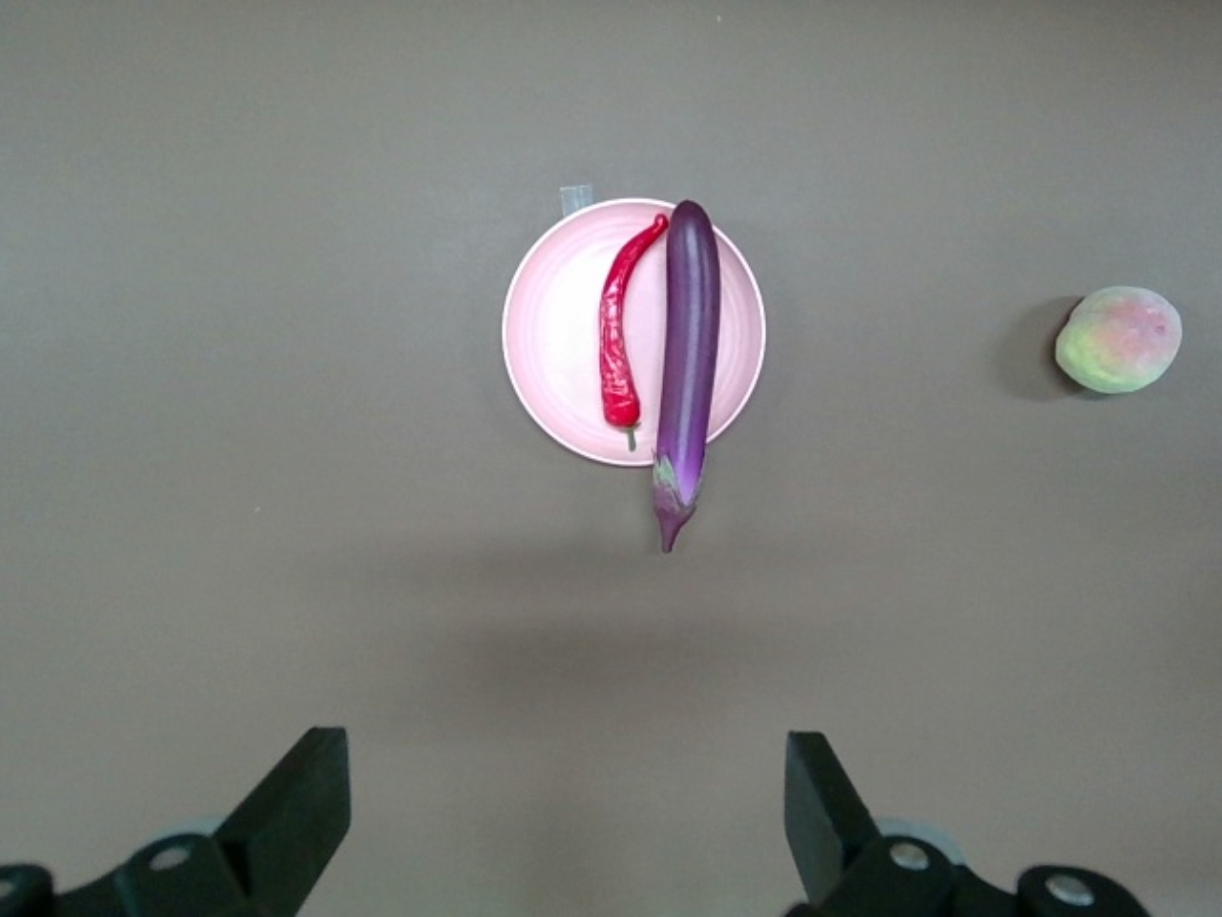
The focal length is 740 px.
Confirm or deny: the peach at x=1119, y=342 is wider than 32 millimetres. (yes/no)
Yes

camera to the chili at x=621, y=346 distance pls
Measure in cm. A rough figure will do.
Roughly 55 centimetres

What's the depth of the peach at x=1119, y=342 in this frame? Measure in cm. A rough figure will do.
Roughly 53 centimetres

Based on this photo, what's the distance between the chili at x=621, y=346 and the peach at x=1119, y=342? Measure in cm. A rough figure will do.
Roughly 36 centimetres

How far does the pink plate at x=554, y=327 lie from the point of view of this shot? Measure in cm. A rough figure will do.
Roughly 56 centimetres

